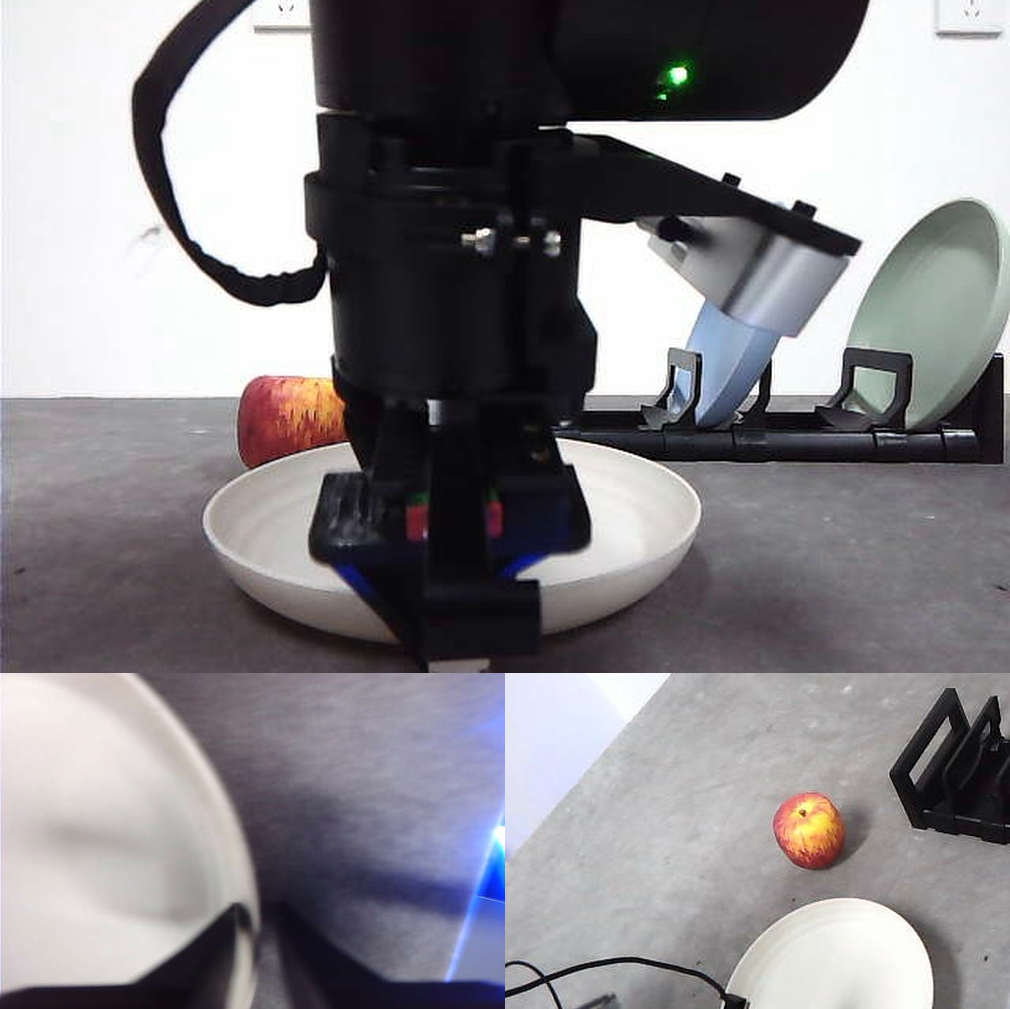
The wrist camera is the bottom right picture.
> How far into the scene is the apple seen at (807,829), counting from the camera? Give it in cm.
55
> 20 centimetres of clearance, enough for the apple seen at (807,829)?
yes
